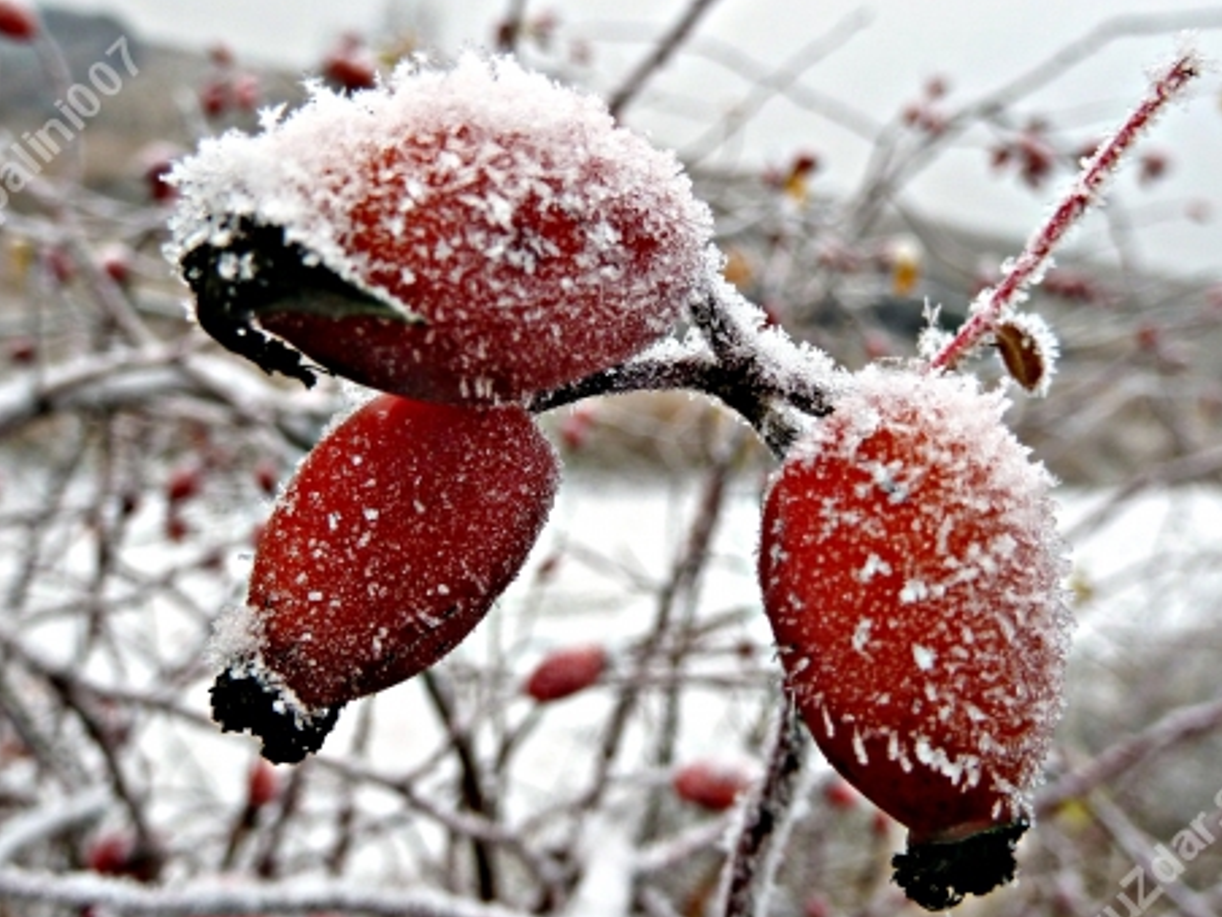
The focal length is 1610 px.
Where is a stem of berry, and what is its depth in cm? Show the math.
Position in the image: (1069, 212)
Endpoints: (942, 369), (1193, 52)
Size in the image = sqrt((1193 - 942)**2 + (369 - 52)**2) = 404 px
Actual size ~ 1.6 cm
Depth = focal length * actual size / size in the image = 1610 * 1.6 / 404 = 6.4 cm
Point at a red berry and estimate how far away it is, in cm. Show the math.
Position in the image: (923, 618)
Endpoints: (885, 374), (961, 894)
Size in the image = sqrt((961 - 885)**2 + (894 - 374)**2) = 526 px
Actual size ~ 2.0 cm
Depth = focal length * actual size / size in the image = 1610 * 2.0 / 526 = 6.1 cm
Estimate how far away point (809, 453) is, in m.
0.062
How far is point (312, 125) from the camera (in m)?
0.057
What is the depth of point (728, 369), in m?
0.063
